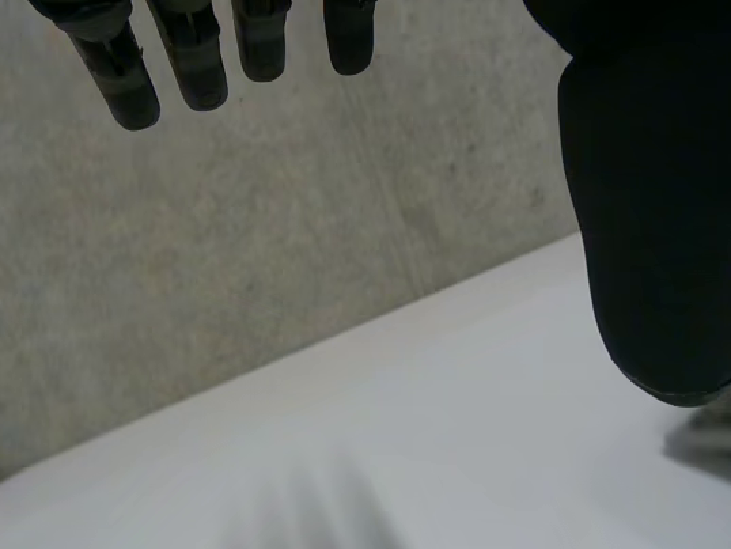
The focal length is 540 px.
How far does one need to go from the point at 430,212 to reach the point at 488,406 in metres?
0.38

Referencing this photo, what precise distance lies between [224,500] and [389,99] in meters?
0.51

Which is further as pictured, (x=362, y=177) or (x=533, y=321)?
(x=362, y=177)

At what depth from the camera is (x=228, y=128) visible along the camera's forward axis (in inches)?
25.26

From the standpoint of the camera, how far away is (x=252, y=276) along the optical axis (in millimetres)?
665

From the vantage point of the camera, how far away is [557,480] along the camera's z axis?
28.6cm

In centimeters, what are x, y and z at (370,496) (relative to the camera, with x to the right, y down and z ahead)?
(0.3, 13.9, 33.2)

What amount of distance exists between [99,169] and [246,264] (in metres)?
0.20

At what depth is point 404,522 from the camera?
0.975ft

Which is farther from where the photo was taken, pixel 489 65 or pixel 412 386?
pixel 489 65

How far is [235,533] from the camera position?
1.132 ft

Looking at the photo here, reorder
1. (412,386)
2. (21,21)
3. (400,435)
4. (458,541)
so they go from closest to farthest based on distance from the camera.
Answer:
(458,541) → (400,435) → (412,386) → (21,21)

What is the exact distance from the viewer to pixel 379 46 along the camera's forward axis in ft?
2.23

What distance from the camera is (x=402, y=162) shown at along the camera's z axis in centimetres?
70.4

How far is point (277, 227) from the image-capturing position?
2.192ft

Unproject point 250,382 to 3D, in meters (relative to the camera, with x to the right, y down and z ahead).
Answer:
(-0.136, 0.128, 0.635)

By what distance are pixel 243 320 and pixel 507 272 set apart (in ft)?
1.14

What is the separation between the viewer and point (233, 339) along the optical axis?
2.186 ft

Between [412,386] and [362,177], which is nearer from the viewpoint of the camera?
[412,386]

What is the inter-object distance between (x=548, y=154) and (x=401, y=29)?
27.0cm

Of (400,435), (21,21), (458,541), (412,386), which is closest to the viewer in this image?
(458,541)

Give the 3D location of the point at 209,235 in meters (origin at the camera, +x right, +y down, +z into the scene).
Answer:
(-0.188, -0.047, 0.647)

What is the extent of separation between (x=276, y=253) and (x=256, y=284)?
0.152 feet
